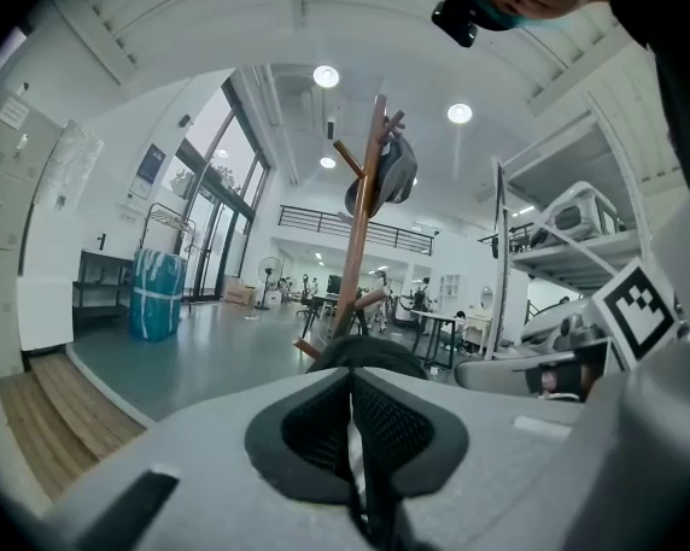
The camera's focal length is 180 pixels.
**Question:** Compare the spot at pixel x=352, y=251 with the spot at pixel x=311, y=192: which one is closer to the camera? Answer in a sentence.
**Answer:** In the comparison between the spot at pixel x=352, y=251 and the spot at pixel x=311, y=192, the closer to the camera is the spot at pixel x=352, y=251.

**Question:** For this photo, is the spot at pixel x=275, y=373 or the spot at pixel x=245, y=233 closer to the camera? Answer in a sentence.
**Answer:** Of the spot at pixel x=275, y=373 and the spot at pixel x=245, y=233, the one in front from the camera's view is the spot at pixel x=275, y=373.

**Question:** I'm checking: the spot at pixel x=329, y=251 further than 14 meters from the camera? True or false?
**Answer:** False.

**Question:** Range to the spot at pixel x=327, y=239? [m] Answer in a sentence.
**Answer:** From where the picture was taken, the spot at pixel x=327, y=239 is about 6.1 meters away.

**Question:** How far back from the lens is the spot at pixel x=461, y=214? [m] Answer in a sentence.
**Answer:** Looking through the camera, the spot at pixel x=461, y=214 is about 5.7 meters away.

